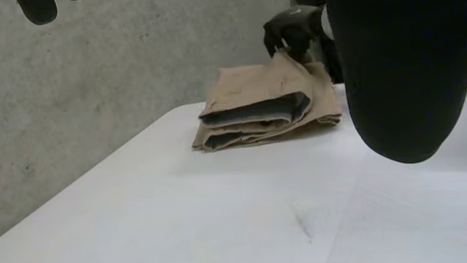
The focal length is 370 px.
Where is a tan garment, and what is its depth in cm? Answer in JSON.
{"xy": [258, 103], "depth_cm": 59.1}
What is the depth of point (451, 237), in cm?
31.0
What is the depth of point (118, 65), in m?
0.874
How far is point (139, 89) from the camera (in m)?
0.920
